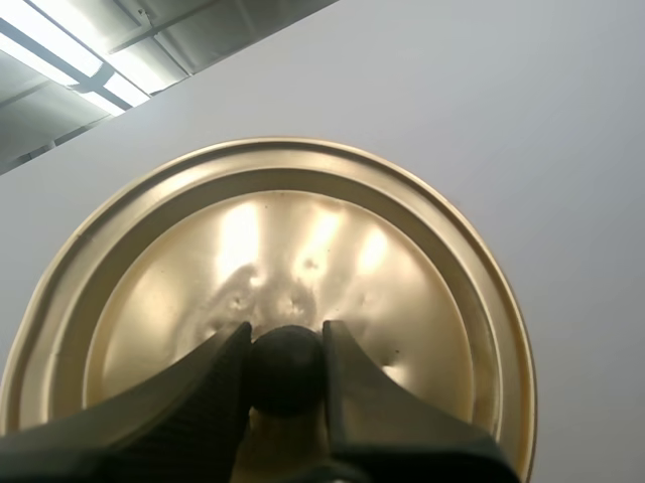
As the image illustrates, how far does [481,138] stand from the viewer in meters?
0.28

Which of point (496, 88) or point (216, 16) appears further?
point (216, 16)

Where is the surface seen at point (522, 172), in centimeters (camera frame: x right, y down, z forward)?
(13.4, -4.7, 27.0)

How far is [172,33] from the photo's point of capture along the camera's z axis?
264.2 centimetres

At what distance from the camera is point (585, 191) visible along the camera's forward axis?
0.26 metres

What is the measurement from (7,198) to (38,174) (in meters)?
0.03

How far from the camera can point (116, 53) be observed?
95.99 inches

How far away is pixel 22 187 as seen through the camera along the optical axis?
30.0 centimetres

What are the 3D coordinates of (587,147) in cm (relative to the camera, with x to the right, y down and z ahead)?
(18.3, -6.6, 27.5)

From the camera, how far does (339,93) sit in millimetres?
306

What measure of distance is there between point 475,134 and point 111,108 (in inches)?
112.96

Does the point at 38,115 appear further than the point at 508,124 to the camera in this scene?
Yes

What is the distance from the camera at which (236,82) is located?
31.7 centimetres

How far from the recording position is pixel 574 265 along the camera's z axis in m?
0.25

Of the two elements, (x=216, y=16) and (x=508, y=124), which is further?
(x=216, y=16)

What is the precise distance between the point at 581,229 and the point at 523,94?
0.11 m

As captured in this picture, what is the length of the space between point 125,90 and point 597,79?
283.7 centimetres

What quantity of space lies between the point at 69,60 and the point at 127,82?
44.0cm

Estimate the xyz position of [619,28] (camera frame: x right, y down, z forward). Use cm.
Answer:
(23.1, -17.0, 31.1)

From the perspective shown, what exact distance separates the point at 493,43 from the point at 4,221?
0.40 m

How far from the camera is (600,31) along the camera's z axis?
0.31m
